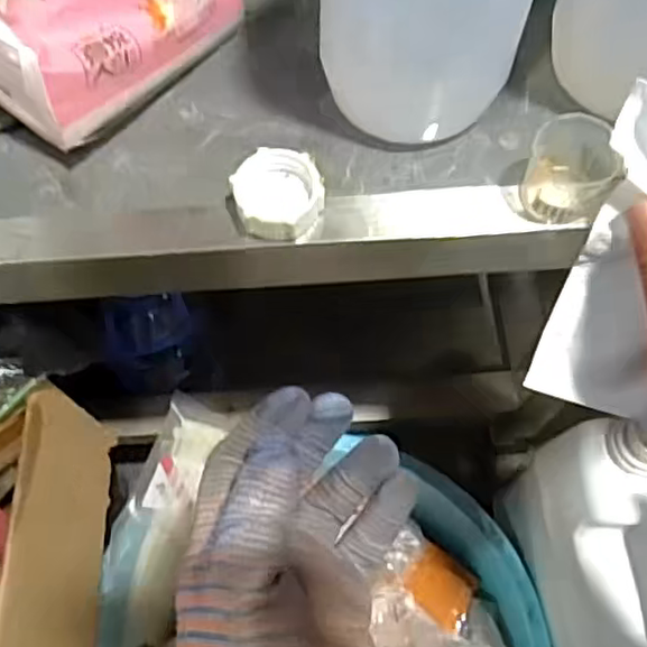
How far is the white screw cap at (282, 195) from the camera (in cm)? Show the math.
Edges: (230, 194), (325, 194)
Actual span ≈ 4.2 cm
Apparent span = 325 − 230 = 95 px
Focal length ≈ 720 px
Distance from the camera = focal length × actual span / apparent span = 720 × 4.2 / 95 = 31.8 cm
